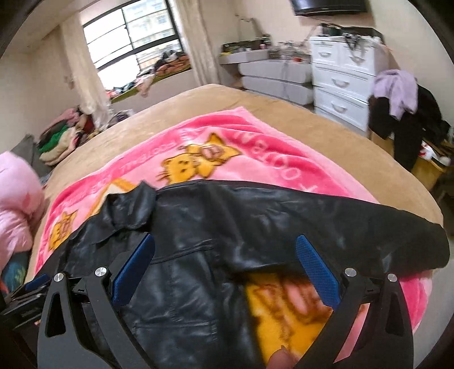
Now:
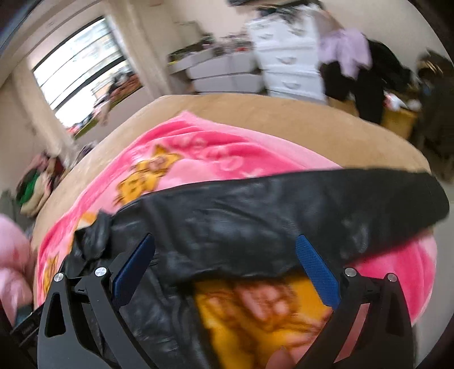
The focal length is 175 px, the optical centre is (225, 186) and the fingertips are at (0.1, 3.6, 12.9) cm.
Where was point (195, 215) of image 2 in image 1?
[263, 213]
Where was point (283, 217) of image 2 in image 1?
[336, 232]
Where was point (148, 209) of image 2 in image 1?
[210, 195]
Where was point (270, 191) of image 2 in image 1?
[332, 209]
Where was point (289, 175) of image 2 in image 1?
[343, 199]
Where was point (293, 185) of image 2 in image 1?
[348, 208]
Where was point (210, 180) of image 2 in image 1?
[270, 183]
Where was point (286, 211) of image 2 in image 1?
[339, 228]
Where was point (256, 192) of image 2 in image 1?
[318, 206]
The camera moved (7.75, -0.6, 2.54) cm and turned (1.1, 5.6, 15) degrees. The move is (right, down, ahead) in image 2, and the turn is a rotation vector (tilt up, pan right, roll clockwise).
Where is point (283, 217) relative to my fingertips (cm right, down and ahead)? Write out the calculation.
In image 1: (336, 232)
Lens distortion: too large to triangulate
Estimated depth ≈ 18.0 cm
Right of the camera ≈ 6.2 cm
Down from the camera ≈ 3.3 cm
Offset = (right, down, depth) - fingertips = (6.2, 3.3, 18.0) - (0.1, 3.6, 12.9) = (6.1, -0.3, 5.1) cm
Between the fingers? no
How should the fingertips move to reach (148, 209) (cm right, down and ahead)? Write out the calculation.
In image 1: (210, 195)
Lens distortion: too large to triangulate
Estimated depth ≈ 26.4 cm
Right of the camera ≈ -12.6 cm
Down from the camera ≈ 3.7 cm
Offset = (right, down, depth) - fingertips = (-12.6, 3.7, 26.4) - (0.1, 3.6, 12.9) = (-12.7, 0.1, 13.5) cm
Between the fingers? no
